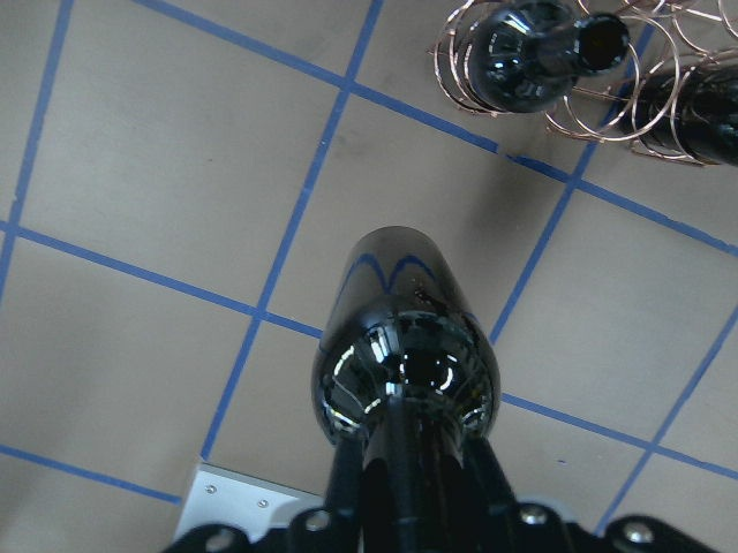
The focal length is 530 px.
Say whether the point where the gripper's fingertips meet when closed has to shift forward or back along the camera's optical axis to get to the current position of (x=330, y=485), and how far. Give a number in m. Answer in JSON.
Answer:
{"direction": "back", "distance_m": 0.028}

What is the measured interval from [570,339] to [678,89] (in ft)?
0.902

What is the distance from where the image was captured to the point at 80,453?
581 mm

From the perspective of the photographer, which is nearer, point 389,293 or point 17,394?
point 389,293

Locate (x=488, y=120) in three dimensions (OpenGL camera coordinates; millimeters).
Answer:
(105, 143, -497)

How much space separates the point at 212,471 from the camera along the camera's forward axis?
0.591m

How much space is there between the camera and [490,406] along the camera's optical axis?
0.625ft

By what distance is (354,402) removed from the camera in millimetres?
181

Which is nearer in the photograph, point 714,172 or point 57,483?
point 714,172

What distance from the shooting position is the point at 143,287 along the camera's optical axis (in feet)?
1.732

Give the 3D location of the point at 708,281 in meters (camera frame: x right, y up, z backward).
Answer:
(0.352, -0.009, -0.561)

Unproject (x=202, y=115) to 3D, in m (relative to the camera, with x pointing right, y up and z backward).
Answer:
(-0.157, 0.143, -0.483)

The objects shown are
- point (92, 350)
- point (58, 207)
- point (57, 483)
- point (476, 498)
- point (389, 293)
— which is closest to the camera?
point (476, 498)

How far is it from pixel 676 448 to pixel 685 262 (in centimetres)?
23.2

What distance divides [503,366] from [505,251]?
130mm

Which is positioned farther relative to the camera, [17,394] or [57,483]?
[57,483]

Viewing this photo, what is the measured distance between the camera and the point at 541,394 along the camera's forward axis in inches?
23.27

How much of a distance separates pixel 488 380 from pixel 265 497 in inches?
19.38

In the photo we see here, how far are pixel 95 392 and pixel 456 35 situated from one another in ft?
1.656

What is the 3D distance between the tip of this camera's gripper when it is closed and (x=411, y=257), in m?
0.124

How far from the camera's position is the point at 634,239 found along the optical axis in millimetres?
542

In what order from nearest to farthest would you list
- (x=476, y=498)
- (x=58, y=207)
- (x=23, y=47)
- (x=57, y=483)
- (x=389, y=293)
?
1. (x=476, y=498)
2. (x=389, y=293)
3. (x=23, y=47)
4. (x=58, y=207)
5. (x=57, y=483)

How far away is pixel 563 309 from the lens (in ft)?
1.840

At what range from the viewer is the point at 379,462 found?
0.457 ft

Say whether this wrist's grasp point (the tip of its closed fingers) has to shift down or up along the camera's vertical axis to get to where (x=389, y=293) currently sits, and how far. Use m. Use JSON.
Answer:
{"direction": "up", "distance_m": 0.052}

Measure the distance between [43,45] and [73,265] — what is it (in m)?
0.199

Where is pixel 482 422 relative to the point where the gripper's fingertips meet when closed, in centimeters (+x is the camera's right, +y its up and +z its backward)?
(2.7, 0.7, -2.8)
